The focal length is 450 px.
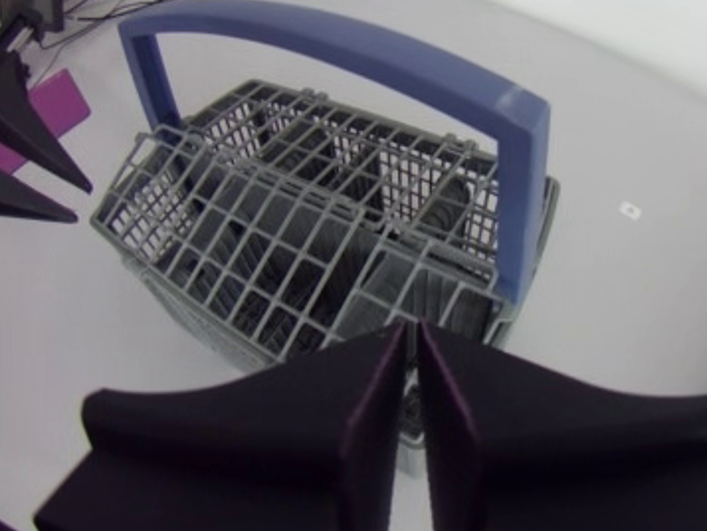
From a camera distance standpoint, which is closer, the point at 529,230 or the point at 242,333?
the point at 529,230

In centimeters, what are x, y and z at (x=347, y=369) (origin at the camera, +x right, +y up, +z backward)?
(-0.1, -1.6, -7.0)

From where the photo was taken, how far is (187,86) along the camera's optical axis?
20.62 inches

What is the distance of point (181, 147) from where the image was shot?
0.23 m

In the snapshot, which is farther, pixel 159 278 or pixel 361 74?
pixel 159 278

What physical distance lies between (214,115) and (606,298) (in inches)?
11.75

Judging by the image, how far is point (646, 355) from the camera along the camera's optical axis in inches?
10.33

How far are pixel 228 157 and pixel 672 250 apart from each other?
34.0cm

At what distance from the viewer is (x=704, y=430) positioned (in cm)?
3.5

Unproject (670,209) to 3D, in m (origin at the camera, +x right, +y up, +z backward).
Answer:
(0.282, 0.044, -0.329)

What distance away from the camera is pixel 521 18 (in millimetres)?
547

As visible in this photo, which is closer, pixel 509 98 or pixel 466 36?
pixel 509 98

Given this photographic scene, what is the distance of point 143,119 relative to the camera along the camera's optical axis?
49.0cm

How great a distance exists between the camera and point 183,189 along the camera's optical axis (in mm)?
238

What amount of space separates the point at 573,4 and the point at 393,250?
21.35 inches

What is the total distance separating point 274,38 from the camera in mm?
132

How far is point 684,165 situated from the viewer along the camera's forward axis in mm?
356

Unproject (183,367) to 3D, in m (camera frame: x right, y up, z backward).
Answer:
(-0.123, -0.075, -0.304)

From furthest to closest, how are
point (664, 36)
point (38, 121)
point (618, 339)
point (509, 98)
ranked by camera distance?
point (664, 36)
point (618, 339)
point (38, 121)
point (509, 98)

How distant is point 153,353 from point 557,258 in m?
0.31

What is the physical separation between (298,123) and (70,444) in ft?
0.94

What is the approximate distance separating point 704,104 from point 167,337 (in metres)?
0.63

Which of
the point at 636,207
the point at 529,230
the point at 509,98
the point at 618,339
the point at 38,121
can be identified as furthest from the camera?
the point at 636,207
